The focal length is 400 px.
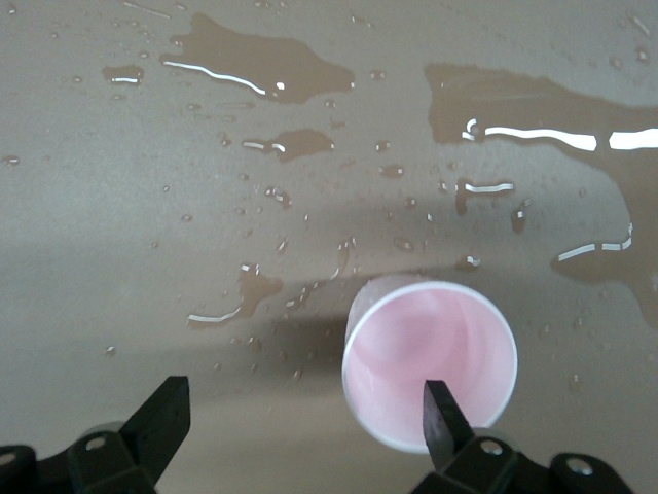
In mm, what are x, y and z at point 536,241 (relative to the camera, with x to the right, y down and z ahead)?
(131, -6, 254)

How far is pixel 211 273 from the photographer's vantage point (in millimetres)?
249

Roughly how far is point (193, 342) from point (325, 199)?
0.124 metres

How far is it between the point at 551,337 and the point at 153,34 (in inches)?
12.25

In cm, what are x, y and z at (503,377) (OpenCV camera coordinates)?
(8.0, 5.9, 18.5)

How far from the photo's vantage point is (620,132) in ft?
0.810

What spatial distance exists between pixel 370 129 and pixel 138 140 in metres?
0.140

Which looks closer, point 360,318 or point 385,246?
point 360,318

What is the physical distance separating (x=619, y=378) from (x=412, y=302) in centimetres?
15.6

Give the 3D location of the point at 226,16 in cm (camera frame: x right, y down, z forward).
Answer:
(-6.1, -13.7, 23.0)

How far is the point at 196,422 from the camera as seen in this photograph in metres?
0.261

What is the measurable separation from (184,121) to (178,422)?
17.2 centimetres

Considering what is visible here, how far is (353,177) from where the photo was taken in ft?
0.803

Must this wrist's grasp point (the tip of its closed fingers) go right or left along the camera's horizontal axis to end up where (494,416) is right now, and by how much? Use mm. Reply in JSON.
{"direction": "right", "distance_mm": 83}

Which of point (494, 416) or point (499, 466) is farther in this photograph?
point (494, 416)

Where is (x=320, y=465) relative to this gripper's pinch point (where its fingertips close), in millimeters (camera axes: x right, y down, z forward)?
(2, 82, 103)

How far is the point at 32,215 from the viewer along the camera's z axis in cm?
24.0

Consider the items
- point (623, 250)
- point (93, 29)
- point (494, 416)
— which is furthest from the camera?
point (623, 250)

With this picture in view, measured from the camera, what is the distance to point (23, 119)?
23.3 cm

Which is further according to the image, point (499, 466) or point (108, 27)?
point (108, 27)

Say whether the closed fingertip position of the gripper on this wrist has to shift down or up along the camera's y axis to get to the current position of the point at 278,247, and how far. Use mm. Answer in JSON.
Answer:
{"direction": "up", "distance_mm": 65}

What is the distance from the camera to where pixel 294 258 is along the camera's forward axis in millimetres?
250

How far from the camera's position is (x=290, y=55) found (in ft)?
0.768

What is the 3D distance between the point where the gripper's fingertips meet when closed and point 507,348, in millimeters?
97

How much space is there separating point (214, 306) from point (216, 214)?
0.189 ft

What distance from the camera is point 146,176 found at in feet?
0.788

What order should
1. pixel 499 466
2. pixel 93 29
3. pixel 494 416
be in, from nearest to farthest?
1. pixel 499 466
2. pixel 494 416
3. pixel 93 29
